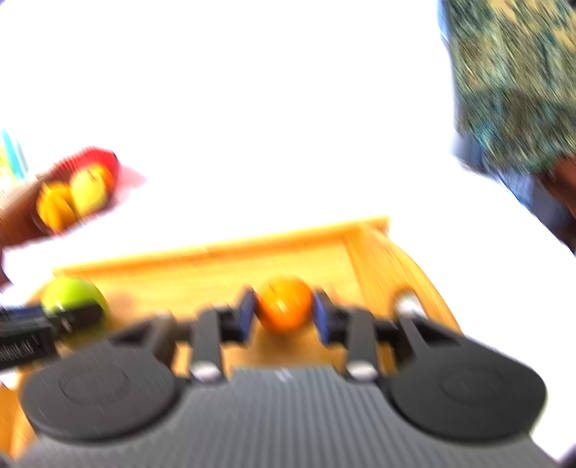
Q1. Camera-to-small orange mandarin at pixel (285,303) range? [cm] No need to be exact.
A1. 13

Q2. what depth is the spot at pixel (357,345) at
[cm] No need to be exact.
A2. 7

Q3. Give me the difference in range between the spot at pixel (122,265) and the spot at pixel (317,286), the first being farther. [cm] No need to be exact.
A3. 4

